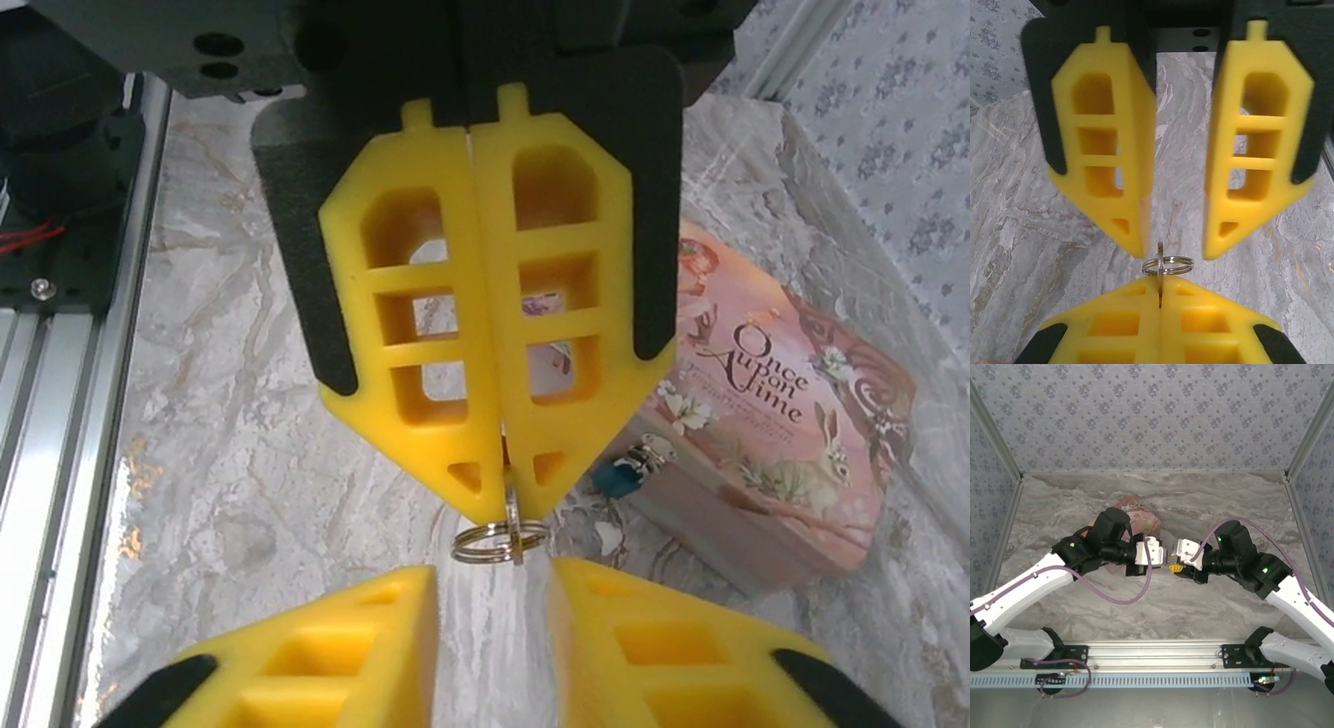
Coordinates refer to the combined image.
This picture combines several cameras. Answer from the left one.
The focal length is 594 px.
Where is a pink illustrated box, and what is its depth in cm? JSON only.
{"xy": [779, 419], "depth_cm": 35.7}
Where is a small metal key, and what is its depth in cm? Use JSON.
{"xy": [511, 514], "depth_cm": 9.3}
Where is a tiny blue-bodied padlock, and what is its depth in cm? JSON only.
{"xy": [618, 476], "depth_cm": 36.8}
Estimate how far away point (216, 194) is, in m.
0.458
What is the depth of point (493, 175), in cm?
7.4
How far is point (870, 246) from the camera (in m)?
0.636
